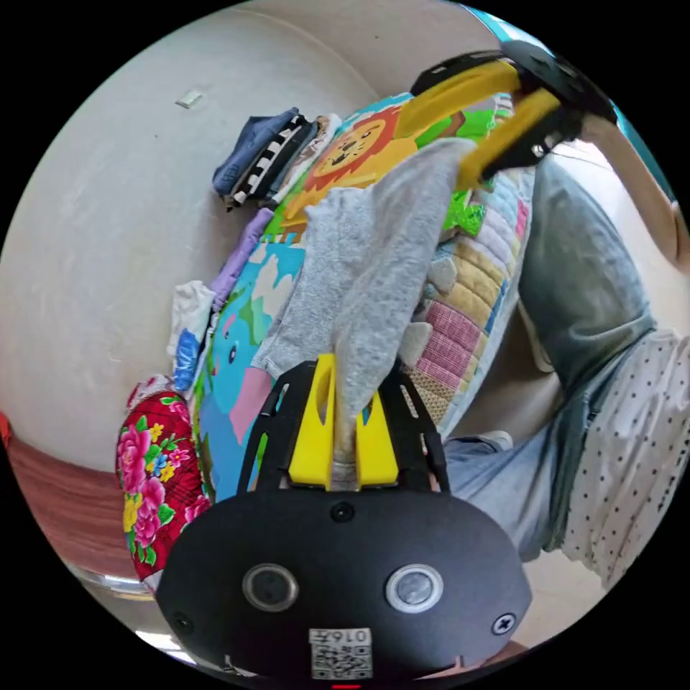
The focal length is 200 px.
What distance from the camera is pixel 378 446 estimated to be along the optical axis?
7.0cm

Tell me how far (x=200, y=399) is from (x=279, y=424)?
847 mm

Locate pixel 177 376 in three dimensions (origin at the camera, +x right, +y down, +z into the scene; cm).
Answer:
(-74.2, 10.5, 68.5)

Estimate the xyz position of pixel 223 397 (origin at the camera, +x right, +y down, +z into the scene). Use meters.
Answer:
(-0.367, 0.133, 0.515)

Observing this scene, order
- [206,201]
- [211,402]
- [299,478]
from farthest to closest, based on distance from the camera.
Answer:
[206,201] > [211,402] > [299,478]

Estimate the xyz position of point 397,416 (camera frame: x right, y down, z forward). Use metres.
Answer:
(0.020, 0.027, 0.081)

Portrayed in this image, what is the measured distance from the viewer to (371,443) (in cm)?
7.2

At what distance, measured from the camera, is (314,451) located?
0.068 metres

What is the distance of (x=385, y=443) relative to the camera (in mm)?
71

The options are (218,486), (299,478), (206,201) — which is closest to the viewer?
(299,478)

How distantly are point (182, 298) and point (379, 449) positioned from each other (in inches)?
41.04

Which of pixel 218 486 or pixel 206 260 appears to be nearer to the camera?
pixel 218 486

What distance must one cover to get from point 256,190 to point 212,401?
803mm

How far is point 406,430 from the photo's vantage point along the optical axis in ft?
0.248

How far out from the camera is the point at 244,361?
46.6cm

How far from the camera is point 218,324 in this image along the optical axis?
0.720 metres

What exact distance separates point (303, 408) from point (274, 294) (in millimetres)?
417

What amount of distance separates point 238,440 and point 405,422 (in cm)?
46.7

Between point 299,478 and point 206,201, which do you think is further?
point 206,201

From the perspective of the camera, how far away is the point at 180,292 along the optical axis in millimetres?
735

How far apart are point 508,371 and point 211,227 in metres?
1.677

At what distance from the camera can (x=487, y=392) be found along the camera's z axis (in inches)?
31.97

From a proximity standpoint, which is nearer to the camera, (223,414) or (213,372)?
(223,414)
